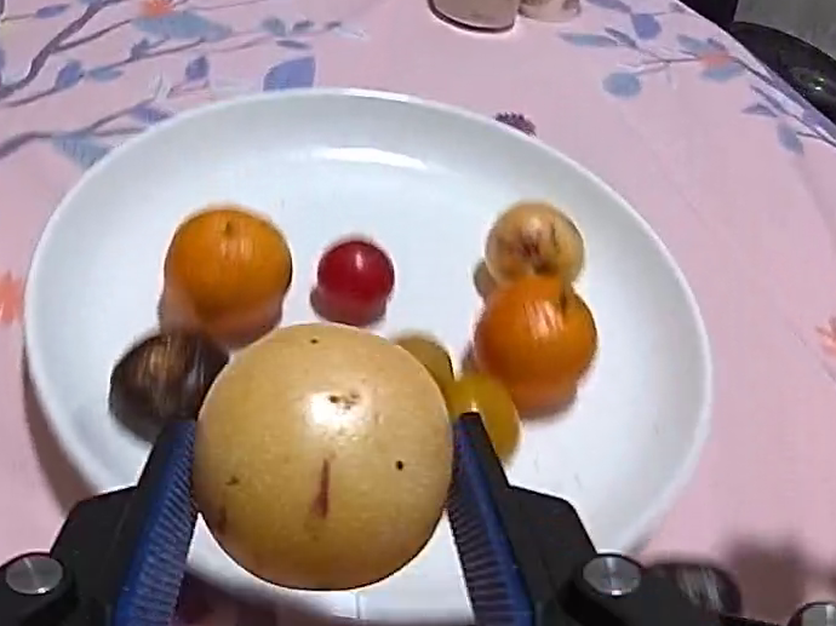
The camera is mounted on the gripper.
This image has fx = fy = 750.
Is the yellow-tan round fruit at (x=320, y=435) narrow enough for the jaws at an opening of 0.02 metres?
Answer: No
The yellow-tan round fruit at (x=320, y=435) is the goal: which vertical direction on screen gets the white plate at (x=414, y=178) there?
Answer: Down
To end up at the yellow-tan round fruit at (x=320, y=435), does the white plate at (x=414, y=178) have to move farther from the camera or closer to it?
Answer: Closer
